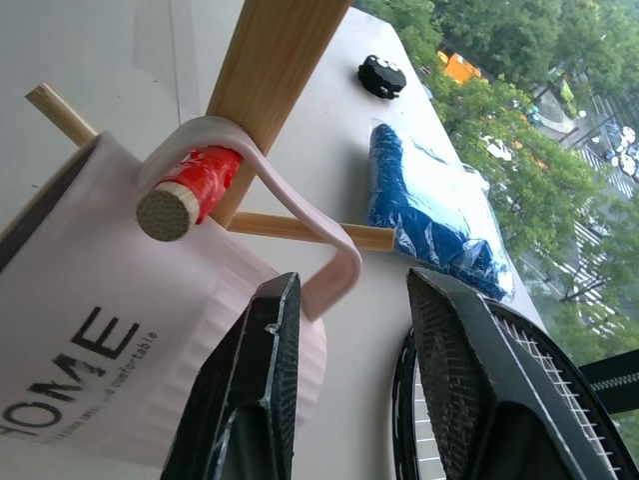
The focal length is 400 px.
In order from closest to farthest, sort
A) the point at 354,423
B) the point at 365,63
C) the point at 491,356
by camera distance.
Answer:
the point at 491,356 → the point at 354,423 → the point at 365,63

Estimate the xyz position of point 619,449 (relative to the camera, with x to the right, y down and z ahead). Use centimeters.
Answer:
(24.6, 16.8, 31.3)

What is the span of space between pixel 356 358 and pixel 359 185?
7.81 inches

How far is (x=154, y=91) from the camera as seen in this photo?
311 mm

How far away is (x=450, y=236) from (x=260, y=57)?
300mm

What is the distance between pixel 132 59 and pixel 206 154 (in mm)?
281

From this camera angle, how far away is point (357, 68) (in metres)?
0.582

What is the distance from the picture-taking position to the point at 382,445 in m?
0.240

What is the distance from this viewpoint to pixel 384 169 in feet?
1.244

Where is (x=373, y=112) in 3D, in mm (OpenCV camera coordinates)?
(80, -170, 524)

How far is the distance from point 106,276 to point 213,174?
0.039m

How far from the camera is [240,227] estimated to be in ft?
0.528

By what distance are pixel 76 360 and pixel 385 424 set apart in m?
0.199

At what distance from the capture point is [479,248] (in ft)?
1.265

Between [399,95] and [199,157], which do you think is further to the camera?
[399,95]

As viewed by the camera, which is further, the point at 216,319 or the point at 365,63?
the point at 365,63

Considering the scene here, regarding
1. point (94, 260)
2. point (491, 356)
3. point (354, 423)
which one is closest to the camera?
point (491, 356)

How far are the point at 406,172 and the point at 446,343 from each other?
328 millimetres

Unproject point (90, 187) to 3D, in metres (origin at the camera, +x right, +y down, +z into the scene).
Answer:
(-0.059, -0.014, 0.103)

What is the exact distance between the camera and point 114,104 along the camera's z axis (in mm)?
283

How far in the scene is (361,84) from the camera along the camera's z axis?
556 mm

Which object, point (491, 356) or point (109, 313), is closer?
point (491, 356)

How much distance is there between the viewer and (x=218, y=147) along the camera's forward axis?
0.109m
